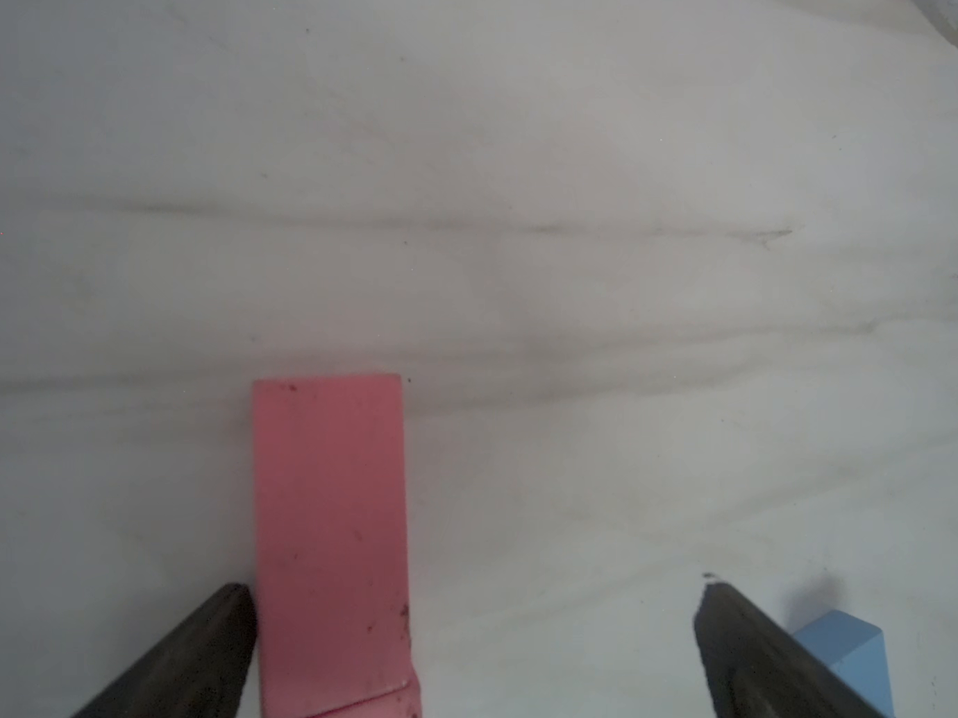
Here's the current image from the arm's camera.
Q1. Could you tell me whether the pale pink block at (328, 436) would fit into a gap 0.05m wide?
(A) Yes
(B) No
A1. A

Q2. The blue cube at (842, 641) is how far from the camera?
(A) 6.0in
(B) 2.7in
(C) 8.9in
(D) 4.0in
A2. A

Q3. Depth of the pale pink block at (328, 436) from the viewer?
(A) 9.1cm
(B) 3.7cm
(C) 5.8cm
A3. A

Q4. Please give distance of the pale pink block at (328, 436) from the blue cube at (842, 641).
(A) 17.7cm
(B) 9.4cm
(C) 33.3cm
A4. A

